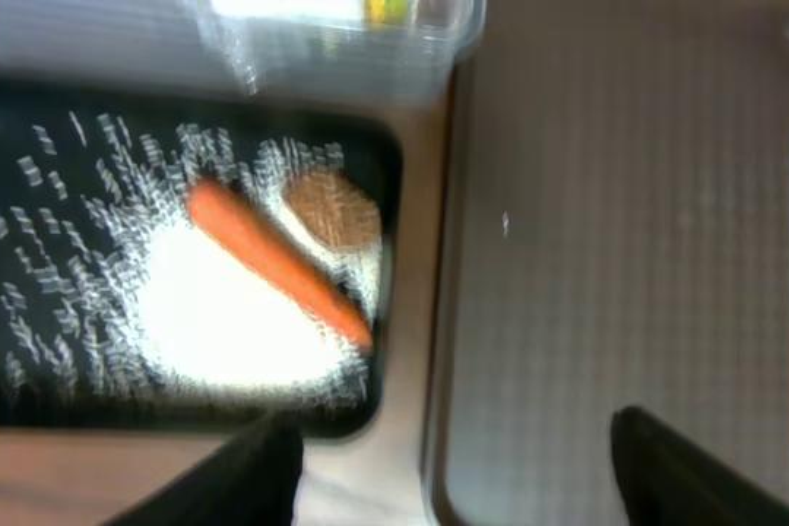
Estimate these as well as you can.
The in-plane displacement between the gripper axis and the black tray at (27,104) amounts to 26.1 centimetres to the left and 3.3 centimetres up.
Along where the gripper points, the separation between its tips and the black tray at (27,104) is 22.7 centimetres.
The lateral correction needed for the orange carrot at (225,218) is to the left.
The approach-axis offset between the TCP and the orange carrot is 18.1 centimetres.
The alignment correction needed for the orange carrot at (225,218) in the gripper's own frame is 13.1 centimetres to the left and 2.3 centimetres down.
